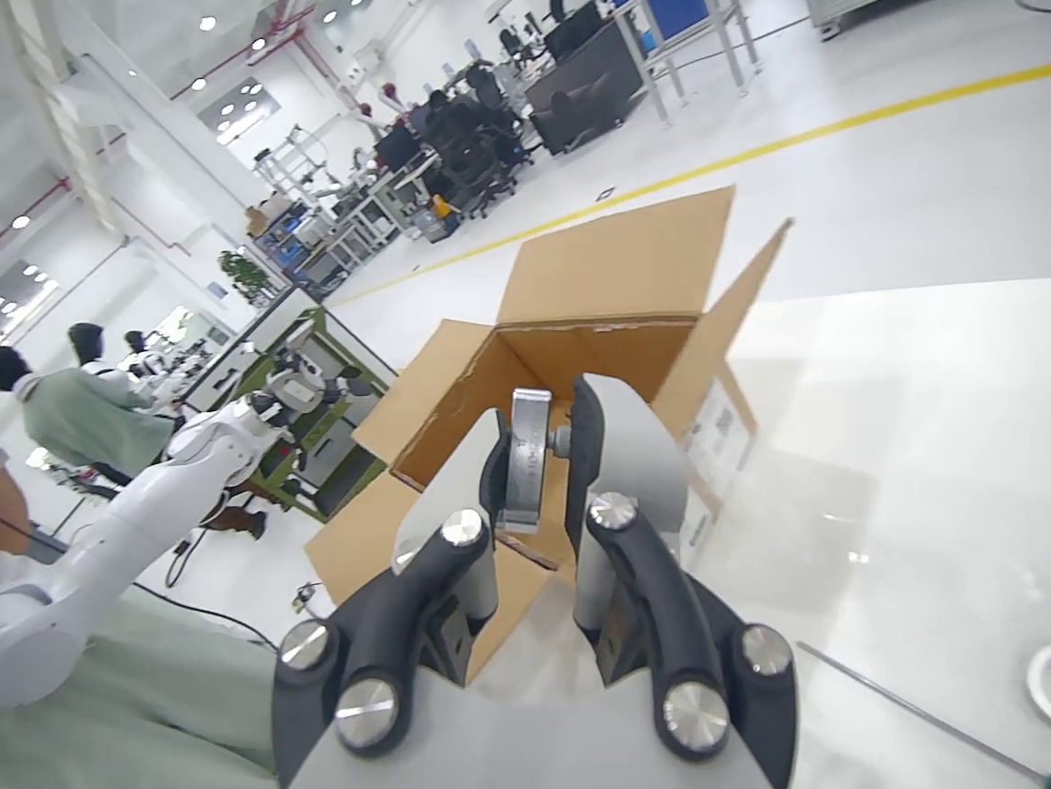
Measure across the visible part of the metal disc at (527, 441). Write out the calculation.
True size ~ 4.1 cm
Edges: (517, 532), (534, 389)
Apparent size = sqrt((534 - 517)**2 + (532 - 389)**2) = 144 px
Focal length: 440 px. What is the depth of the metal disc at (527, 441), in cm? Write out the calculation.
Depth = focal length * true size / apparent size = 440 * 4.1 / 144 = 12.5 cm
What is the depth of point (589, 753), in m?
0.055
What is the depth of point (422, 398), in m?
0.569
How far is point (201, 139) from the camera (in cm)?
459.0
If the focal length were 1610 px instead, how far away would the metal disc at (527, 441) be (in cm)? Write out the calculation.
Depth = focal length * true size / apparent size = 1610 * 4.1 / 144 = 45.8 cm
